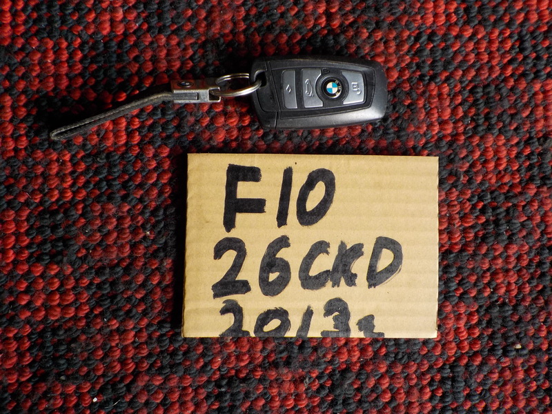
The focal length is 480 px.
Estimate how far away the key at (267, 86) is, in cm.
26.7
